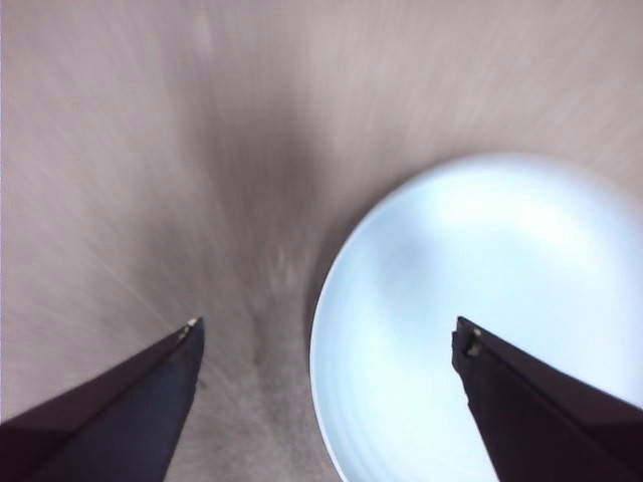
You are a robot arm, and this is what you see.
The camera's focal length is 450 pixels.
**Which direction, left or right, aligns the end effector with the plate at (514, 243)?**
Right, as far as I can tell.

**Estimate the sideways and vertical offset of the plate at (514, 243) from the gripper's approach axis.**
The gripper should go 10.8 centimetres right and 2.3 centimetres down.

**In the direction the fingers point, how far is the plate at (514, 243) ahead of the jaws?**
Something like 13.4 centimetres.

